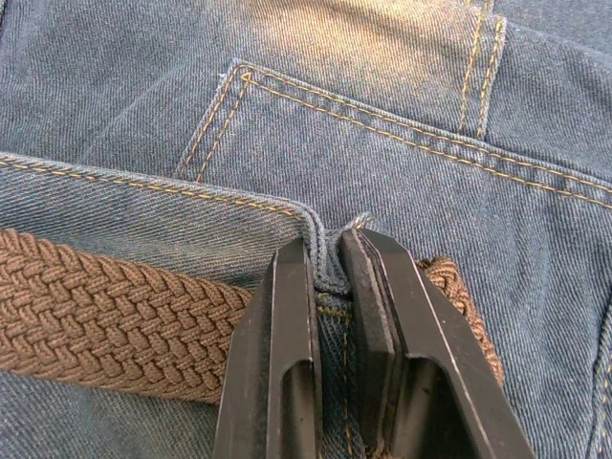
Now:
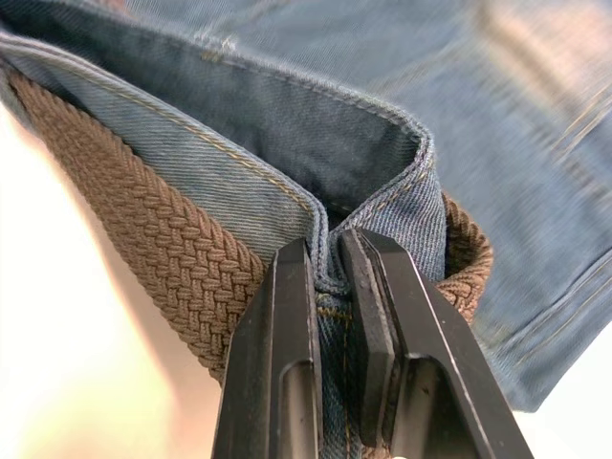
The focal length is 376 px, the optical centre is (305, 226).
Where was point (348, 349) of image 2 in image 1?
on the gripper
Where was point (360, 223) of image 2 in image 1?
moved
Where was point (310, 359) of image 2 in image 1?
on the gripper
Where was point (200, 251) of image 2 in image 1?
moved
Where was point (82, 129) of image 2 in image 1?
out of view
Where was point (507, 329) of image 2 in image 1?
out of view
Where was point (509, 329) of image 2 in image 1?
out of view
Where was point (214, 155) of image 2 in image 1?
moved
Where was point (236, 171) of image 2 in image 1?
moved
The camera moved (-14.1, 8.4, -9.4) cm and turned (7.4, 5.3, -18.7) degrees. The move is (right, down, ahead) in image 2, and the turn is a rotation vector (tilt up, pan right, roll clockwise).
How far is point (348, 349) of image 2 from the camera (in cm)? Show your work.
In image 1: it moves with the camera, so can't triangulate
Depth: about 6.8 cm
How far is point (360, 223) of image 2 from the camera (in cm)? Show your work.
In image 1: it moved, so can't triangulate
Depth: about 9.2 cm
